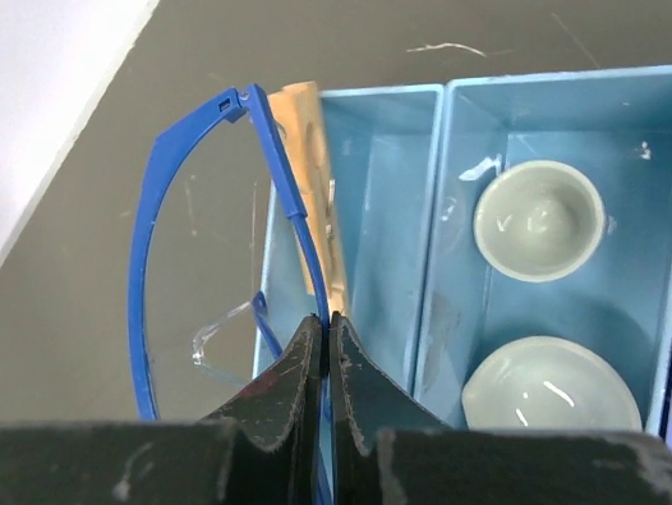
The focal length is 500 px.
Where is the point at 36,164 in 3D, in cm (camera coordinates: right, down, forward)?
(-27.2, -8.0, 45.4)

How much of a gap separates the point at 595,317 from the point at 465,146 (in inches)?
3.71

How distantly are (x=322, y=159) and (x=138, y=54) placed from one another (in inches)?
9.98

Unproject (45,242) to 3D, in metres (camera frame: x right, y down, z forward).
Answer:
(-0.260, -0.009, 0.446)

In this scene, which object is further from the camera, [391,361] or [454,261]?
[391,361]

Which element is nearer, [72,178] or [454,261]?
[454,261]

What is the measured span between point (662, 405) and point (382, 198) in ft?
0.52

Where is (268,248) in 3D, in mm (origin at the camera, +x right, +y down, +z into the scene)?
(-28, -2, 214)

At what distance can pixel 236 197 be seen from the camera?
0.32 meters

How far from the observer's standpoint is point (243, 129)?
1.048 feet

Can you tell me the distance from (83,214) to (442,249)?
343mm

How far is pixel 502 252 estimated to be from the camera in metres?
0.19

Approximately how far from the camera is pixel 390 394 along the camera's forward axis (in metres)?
0.09

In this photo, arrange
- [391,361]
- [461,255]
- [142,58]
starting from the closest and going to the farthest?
[461,255] < [391,361] < [142,58]

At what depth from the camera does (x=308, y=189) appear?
0.643 feet

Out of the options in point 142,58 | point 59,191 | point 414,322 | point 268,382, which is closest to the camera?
point 268,382

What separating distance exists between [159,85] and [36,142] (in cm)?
16.0

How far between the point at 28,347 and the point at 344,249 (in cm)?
36.3

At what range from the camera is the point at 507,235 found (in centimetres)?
19.6

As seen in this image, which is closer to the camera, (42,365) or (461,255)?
(461,255)

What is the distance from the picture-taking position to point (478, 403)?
208mm

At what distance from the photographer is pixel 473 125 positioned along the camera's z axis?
18.6 centimetres

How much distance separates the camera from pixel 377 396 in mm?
88
